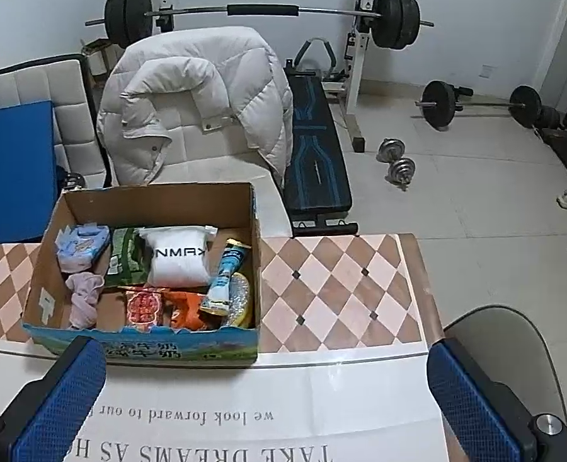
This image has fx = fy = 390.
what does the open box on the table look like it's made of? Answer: It looks like cardboard.
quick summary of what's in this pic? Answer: An open box of assorted packets sits on a table between two dark gripper fingers, with a coat-draped chair and home gym gear behind it.
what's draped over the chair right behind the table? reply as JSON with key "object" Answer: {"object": "white puffy jacket"}
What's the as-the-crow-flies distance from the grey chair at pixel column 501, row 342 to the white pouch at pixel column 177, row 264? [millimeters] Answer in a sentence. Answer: It comes to 504 mm.
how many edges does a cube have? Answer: 12 edges
